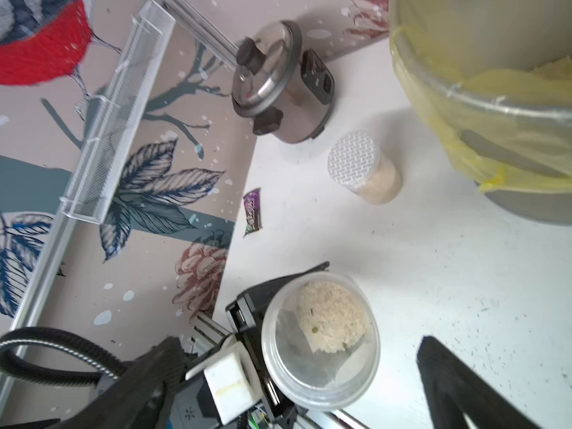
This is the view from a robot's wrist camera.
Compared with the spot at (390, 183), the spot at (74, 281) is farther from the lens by 15.4 cm.
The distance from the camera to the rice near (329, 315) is 20.1 cm.
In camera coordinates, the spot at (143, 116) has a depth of 62.4 cm.
